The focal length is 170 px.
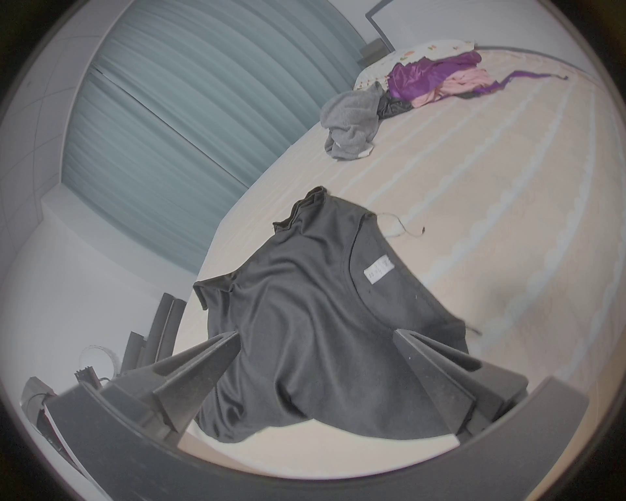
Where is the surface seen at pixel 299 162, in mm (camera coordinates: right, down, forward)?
(-53, -366, 650)

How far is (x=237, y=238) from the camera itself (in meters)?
0.657

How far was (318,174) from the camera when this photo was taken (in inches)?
17.33

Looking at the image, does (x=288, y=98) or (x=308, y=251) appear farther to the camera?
(x=288, y=98)

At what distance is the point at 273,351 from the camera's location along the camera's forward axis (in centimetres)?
22.1

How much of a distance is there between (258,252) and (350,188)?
0.263 m

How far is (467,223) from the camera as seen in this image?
0.449ft

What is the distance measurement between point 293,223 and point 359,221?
14.9 centimetres

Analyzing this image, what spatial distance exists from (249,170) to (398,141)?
1.480m

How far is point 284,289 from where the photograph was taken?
0.911 ft

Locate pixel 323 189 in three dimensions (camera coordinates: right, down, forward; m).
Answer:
(0.023, -0.126, 0.336)

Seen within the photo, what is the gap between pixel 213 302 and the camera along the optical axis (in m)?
0.421

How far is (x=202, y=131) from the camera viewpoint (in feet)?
3.612

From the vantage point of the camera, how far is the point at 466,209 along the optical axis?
142 millimetres

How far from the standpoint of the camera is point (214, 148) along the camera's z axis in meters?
1.227

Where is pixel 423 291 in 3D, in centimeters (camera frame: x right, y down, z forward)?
(10.5, 3.9, 14.1)

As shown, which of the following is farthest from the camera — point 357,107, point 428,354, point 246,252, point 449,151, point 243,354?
point 246,252

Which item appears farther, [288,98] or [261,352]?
[288,98]

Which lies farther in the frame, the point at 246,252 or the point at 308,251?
the point at 246,252

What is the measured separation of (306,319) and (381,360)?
0.349 ft

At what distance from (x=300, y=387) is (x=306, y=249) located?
0.665 feet

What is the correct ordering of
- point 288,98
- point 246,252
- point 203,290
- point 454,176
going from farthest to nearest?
1. point 288,98
2. point 246,252
3. point 203,290
4. point 454,176

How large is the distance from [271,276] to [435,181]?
318mm
